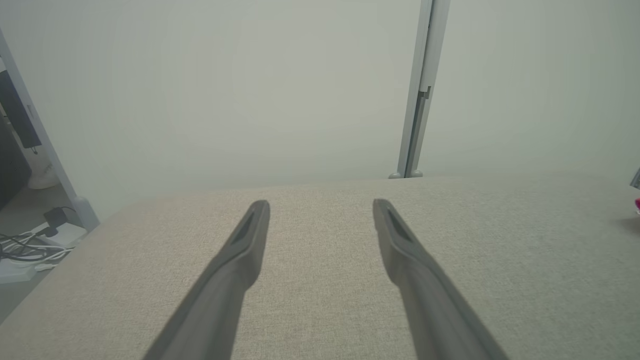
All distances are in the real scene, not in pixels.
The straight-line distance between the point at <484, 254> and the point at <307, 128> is 0.540 m.
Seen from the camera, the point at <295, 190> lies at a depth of 0.486 m.
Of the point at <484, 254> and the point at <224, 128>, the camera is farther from the point at <224, 128>.
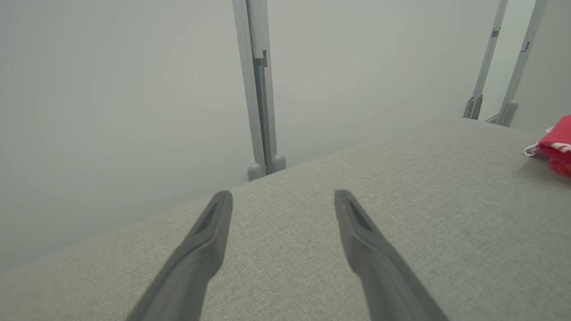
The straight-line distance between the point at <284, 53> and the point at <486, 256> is 0.547 m.
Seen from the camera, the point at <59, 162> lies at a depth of 0.442 m.
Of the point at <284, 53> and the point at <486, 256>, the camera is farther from the point at <284, 53>.
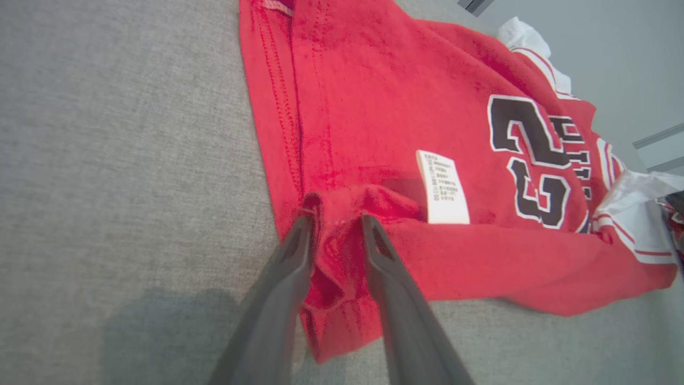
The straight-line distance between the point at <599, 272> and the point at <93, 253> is 0.287 m.
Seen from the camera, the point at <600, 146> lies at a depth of 0.294 m.
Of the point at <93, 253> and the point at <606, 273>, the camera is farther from the point at <606, 273>.
